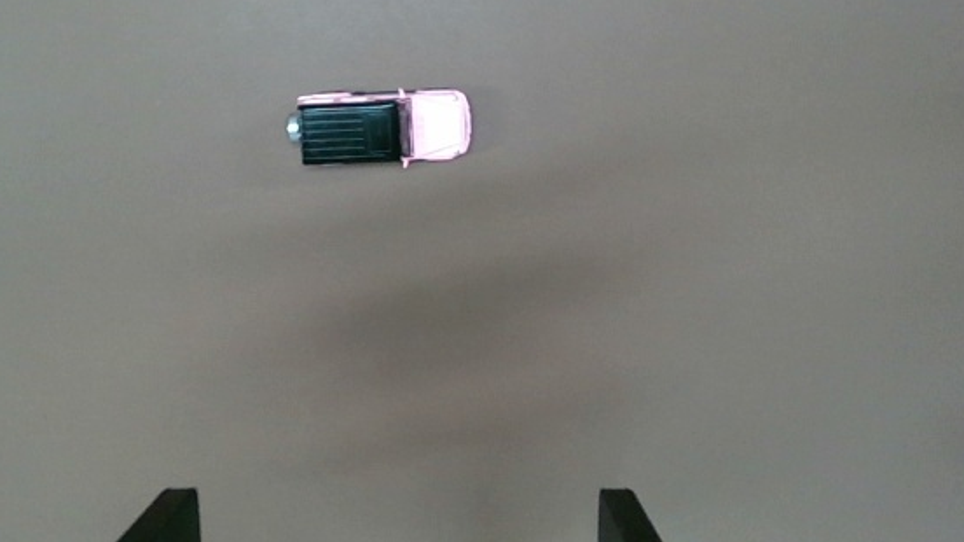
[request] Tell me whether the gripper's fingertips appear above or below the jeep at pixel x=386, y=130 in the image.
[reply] Below.
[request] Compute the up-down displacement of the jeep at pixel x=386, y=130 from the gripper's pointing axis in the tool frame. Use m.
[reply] 0.114 up
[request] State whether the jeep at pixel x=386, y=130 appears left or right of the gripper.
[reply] left
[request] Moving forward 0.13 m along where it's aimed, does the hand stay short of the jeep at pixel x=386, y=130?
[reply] Yes.
